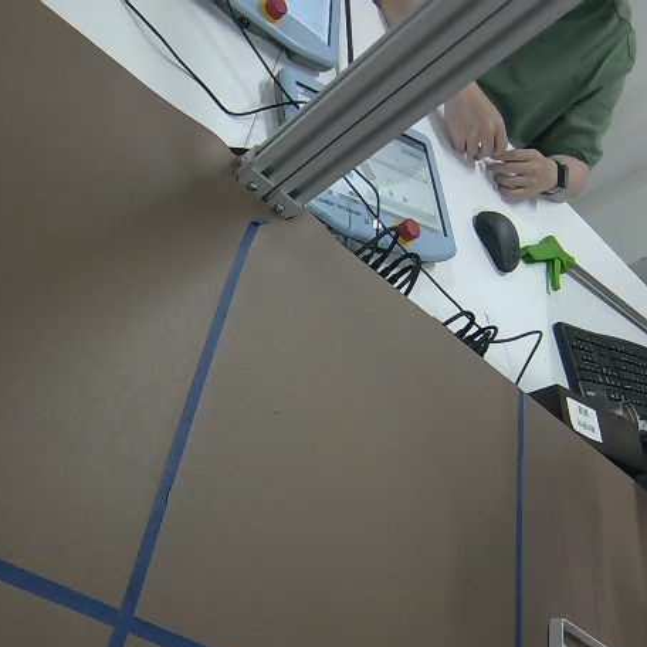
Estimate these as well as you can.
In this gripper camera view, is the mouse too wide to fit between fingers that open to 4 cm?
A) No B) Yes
B)

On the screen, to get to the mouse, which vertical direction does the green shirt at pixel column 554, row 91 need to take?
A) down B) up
A)

